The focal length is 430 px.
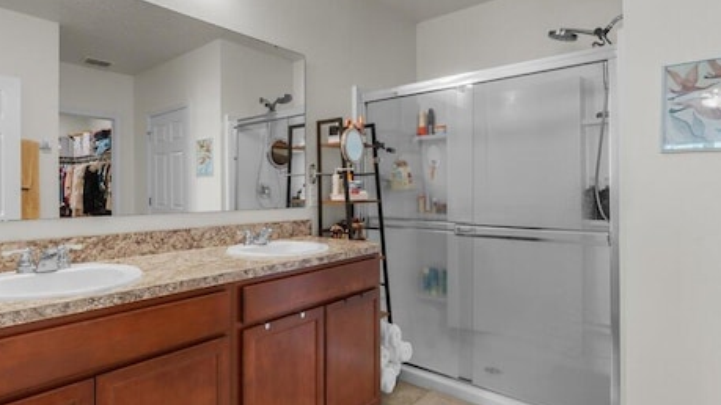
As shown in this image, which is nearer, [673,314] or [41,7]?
[41,7]

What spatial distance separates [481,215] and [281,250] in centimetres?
119

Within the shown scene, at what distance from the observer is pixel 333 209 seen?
2.79 m

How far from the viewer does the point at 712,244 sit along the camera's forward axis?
182cm

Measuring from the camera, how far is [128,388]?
119 centimetres

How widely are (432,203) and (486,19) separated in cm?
157

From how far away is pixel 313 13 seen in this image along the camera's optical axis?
2677mm

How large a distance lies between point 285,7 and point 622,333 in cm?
237

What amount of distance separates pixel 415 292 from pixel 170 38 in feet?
6.96

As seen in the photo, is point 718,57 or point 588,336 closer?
point 718,57

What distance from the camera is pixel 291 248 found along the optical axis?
218cm

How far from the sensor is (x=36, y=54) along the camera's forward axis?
1.47 m

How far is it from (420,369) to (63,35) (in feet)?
8.59

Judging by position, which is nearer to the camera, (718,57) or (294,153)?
(718,57)

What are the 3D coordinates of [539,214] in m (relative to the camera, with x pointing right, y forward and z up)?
(0.94, 2.43, -0.06)

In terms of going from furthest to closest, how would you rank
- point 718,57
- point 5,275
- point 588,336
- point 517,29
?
point 517,29, point 588,336, point 718,57, point 5,275

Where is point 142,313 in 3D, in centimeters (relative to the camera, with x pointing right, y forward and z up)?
(-64, 121, -32)

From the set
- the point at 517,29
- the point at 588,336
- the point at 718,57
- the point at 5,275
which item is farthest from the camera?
the point at 517,29

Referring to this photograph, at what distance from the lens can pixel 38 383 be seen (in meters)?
1.00

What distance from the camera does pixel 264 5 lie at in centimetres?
236

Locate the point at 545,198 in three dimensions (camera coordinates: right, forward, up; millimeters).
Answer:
(961, 2406, 24)

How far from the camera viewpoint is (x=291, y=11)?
2.52 metres

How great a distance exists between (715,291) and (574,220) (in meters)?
0.63
